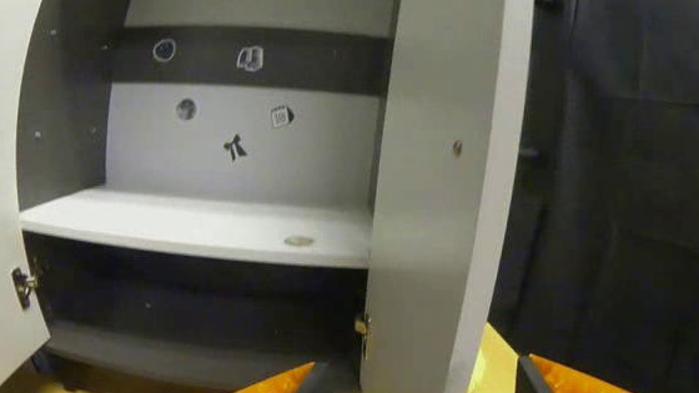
the point at (227, 105) depth ... 61.3 cm
depth to the point at (121, 347) ... 49.6 cm
the point at (180, 147) compared to the point at (425, 119), nearer ... the point at (425, 119)
the point at (412, 349) camera range ... 25.8 cm
sensor-to-point at (315, 69) distance ... 61.4 cm
distance from camera to the point at (280, 326) ... 62.5 cm
measured distance the point at (180, 147) to the point at (227, 105) ... 11.2 cm
3D distance between the point at (315, 69) and the point at (425, 119) ... 40.4 cm
